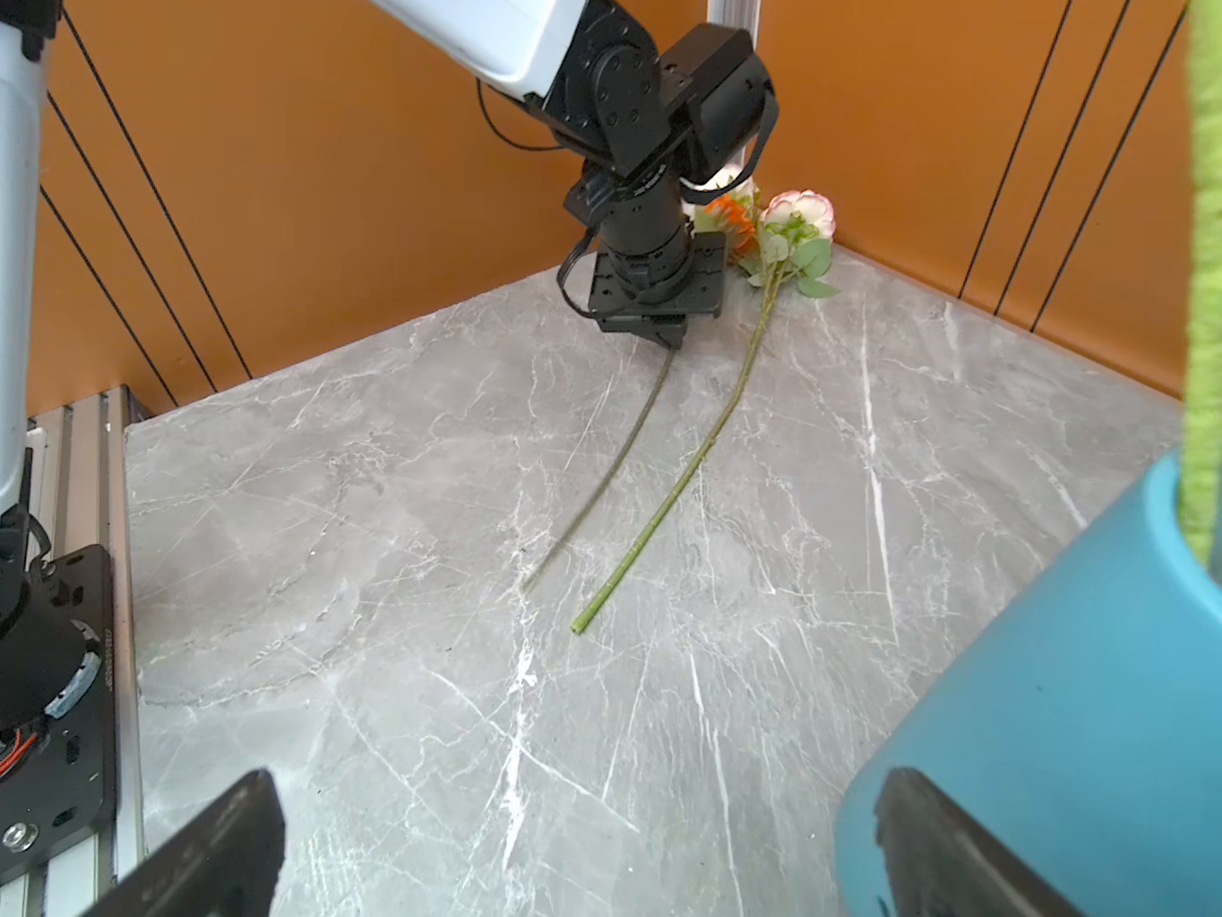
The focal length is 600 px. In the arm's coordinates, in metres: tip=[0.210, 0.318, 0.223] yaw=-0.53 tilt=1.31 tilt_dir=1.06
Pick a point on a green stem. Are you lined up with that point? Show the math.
Green stem: at (680, 485)
Going straight down, the gripper lands: below the picture
Offset right in the picture ~ 0.062 m
Offset up in the picture ~ 0.268 m
Picture right, in the arm's axes = (cos(yaw), sin(yaw)) = (cos(-0.53), sin(-0.53)) = (0.863, -0.506)
Picture up, in the arm's axes = (-sin(yaw), cos(yaw)) = (0.506, 0.863)
Move = offset right * picture right + offset up * picture up = 0.062 * (0.863, -0.506) + 0.268 * (0.506, 0.863) = (0.189, 0.200) m
Target = tip + move = (0.210, 0.318) + (0.189, 0.200) = (0.399, 0.518) m
Length of the move = sqrt(0.189**2 + 0.200**2) = 0.275 m
Lined up (within 0.02 m)? 0.275 >= 0.02, so no
